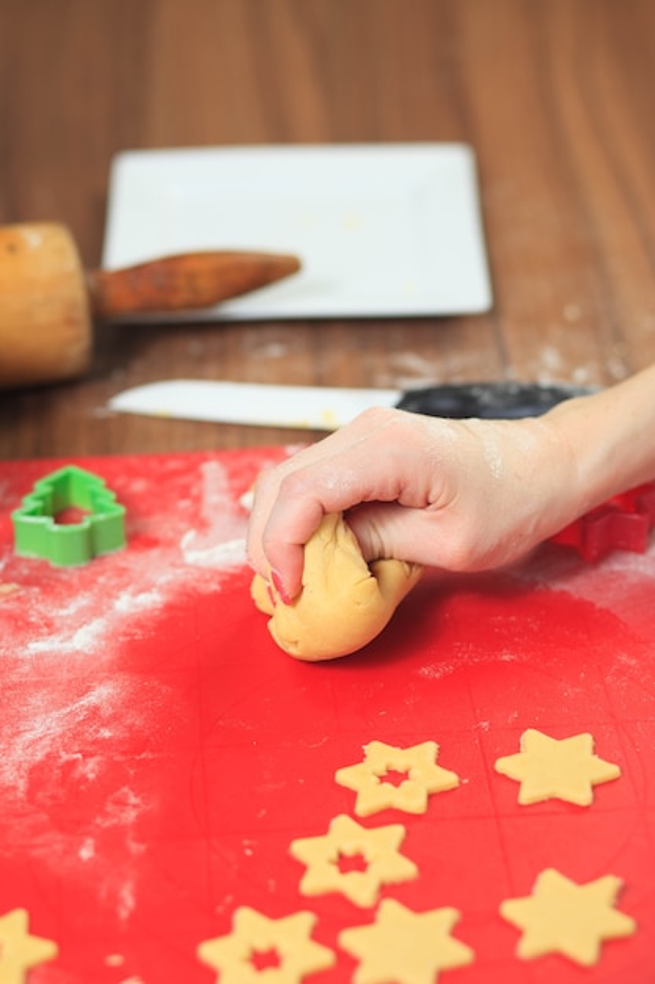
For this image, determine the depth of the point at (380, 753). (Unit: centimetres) 91.6
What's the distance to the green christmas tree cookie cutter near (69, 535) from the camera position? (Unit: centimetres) 102.9
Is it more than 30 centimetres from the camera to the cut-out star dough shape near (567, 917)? Yes.
